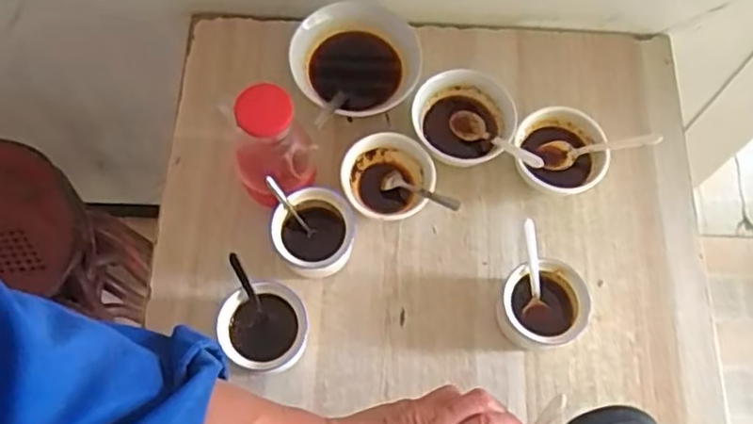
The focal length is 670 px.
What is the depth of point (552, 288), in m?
0.640
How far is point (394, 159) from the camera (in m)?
0.696
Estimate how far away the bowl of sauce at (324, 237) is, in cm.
69.5
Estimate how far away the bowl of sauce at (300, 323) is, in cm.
66.3
